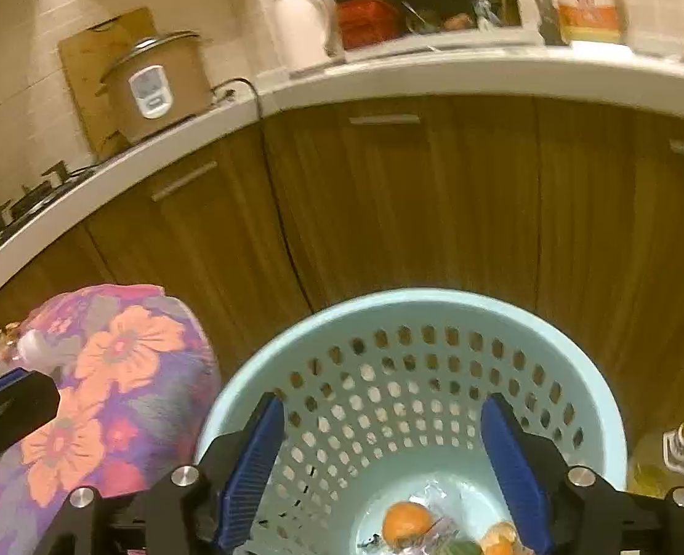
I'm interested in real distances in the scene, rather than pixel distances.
The distance of the spot at (103, 182) from the spot at (342, 349) is about 50.0 centimetres.
The distance of the spot at (514, 336) from the spot at (173, 364) is about 24.4 centimetres.
The distance of the spot at (577, 96) from the spot at (258, 371) is about 43.9 centimetres.
The z-distance from the camera to the spot at (528, 160) is 44.7 centimetres.
The camera is separated from the spot at (342, 349) by 31.6 centimetres.
Looking through the camera, the spot at (258, 371) is about 27.8 centimetres away.
Depth comparison of the spot at (577, 96) and the spot at (103, 182): the farther is the spot at (103, 182).
The spot at (514, 336) lies at roughly 25.3 centimetres from the camera.
